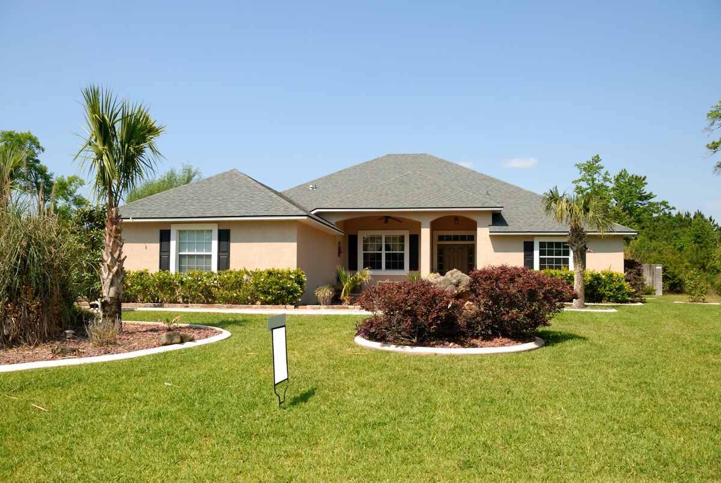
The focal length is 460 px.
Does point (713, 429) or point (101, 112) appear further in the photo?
point (101, 112)

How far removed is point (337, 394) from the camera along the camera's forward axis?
18.8 ft

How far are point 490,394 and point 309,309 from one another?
10.2 metres

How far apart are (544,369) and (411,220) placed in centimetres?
1457

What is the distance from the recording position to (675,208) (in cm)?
4778

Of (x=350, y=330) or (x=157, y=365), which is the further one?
(x=350, y=330)

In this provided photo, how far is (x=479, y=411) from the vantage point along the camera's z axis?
5102 mm

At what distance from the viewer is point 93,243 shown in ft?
50.3

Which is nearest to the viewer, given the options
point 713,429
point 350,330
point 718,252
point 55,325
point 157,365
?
point 713,429

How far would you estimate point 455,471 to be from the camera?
371 cm

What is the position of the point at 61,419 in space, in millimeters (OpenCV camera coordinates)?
(-3099, 1844, 4777)

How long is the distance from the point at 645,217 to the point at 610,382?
46.2m

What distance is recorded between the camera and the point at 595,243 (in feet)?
62.3

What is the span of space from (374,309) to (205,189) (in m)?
12.2

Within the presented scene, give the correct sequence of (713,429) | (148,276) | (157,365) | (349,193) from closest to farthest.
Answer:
(713,429)
(157,365)
(148,276)
(349,193)

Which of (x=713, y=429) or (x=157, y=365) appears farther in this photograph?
(x=157, y=365)

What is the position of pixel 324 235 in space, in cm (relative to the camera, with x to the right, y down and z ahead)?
(-157, -26, 2017)

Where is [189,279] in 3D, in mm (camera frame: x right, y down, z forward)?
(-5982, 1346, 16125)

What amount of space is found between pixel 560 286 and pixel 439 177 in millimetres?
14247

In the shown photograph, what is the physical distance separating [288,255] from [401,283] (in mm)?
7532

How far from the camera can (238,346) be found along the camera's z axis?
8.54m

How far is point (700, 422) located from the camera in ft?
15.8

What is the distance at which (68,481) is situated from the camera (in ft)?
11.6
